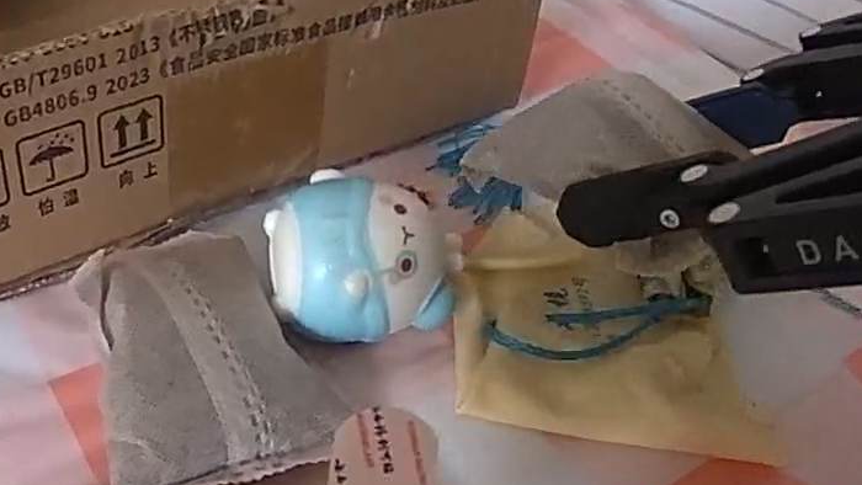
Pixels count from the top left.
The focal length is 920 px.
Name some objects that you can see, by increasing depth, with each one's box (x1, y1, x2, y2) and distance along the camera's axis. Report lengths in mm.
blue and white toy: [264, 170, 461, 342], 237 mm
beige drawstring pouch: [453, 210, 784, 465], 250 mm

